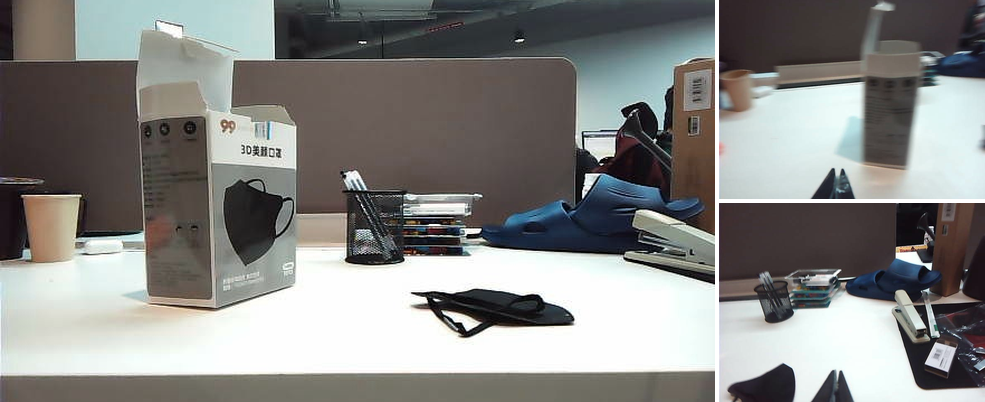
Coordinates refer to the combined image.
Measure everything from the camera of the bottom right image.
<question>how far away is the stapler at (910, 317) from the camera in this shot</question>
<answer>0.418m.</answer>
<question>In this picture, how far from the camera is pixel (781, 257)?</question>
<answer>0.773m.</answer>
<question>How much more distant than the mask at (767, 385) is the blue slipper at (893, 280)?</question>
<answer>0.236m.</answer>
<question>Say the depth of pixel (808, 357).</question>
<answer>0.397m.</answer>
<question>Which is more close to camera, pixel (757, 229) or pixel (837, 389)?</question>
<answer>Pixel (837, 389).</answer>
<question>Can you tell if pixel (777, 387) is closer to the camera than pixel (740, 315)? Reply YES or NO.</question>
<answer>YES.</answer>
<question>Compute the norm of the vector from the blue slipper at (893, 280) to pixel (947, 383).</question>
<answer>0.333m.</answer>
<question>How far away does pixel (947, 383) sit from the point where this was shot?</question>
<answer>0.306m.</answer>
